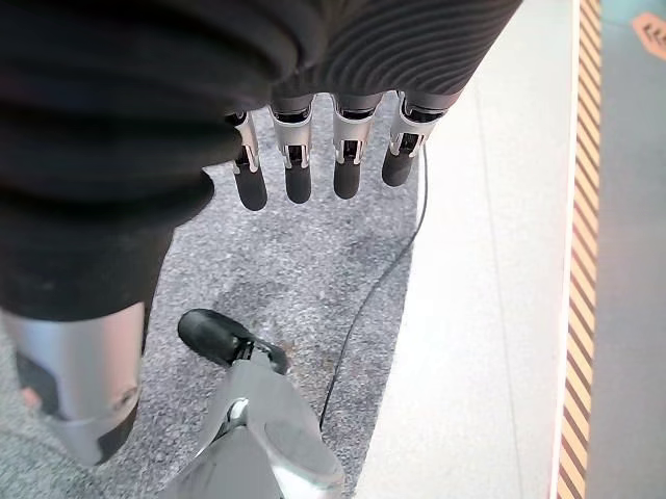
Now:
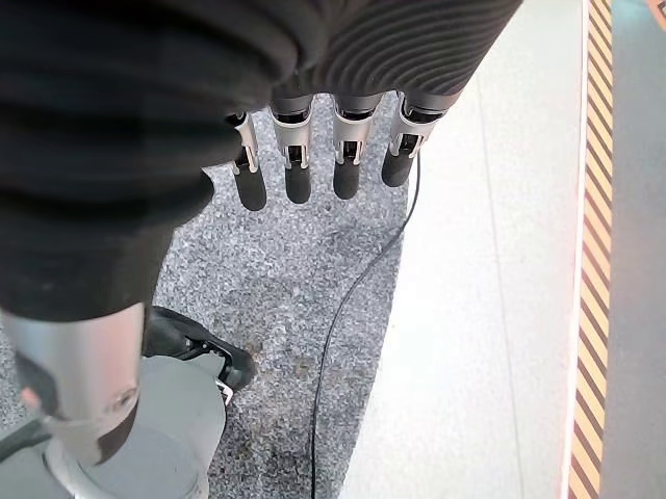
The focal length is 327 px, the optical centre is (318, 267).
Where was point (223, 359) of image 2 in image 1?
[266, 354]
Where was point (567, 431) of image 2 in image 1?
[557, 415]
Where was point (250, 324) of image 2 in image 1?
[283, 324]
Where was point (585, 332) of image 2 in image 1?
[573, 327]
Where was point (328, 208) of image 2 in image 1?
[348, 221]
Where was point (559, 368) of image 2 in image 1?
[550, 360]
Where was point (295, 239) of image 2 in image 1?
[320, 249]
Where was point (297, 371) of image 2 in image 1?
[324, 364]
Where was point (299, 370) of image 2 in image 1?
[325, 363]
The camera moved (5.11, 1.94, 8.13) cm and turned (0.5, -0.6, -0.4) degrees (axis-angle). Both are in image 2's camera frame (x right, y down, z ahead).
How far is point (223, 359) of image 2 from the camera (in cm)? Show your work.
Same point in image 1: (266, 354)
Lens distortion: small
With the camera's turn undone = (266, 354) rotated by (-0.5, 0.6, 0.4) degrees = (269, 357)
Disparity in x = 269 − 223 = 46 px
Pixels from centre = 269 − 318 = -49 px
Depth = (focal length × move right − pixels from centre × move ahead) ÷ disparity = (327 × 5.11 − (-49) × 8.13) ÷ 46 = (1670.97 − (-398.37)) ÷ 46 = 2069.34 ÷ 46 = 45.0 cm
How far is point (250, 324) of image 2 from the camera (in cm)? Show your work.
Same point in image 1: (283, 324)
Lens distortion: small
With the camera's turn undone = (283, 324) rotated by (-0.5, 0.6, 0.4) degrees = (286, 327)
Disparity in x = 286 − 250 = 36 px
Pixels from centre = 286 − 318 = -32 px
Depth = (focal length × move right − pixels from centre × move ahead) ÷ disparity = (327 × 5.11 − (-32) × 8.13) ÷ 36 = (1670.97 − (-260.16)) ÷ 36 = 1931.13 ÷ 36 = 53.6 cm
